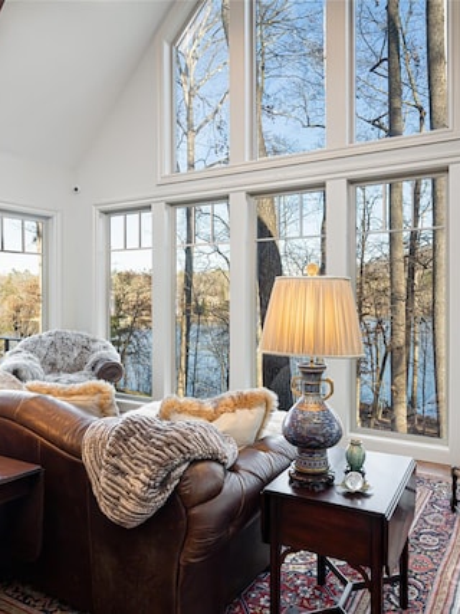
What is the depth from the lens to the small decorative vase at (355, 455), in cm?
178.6
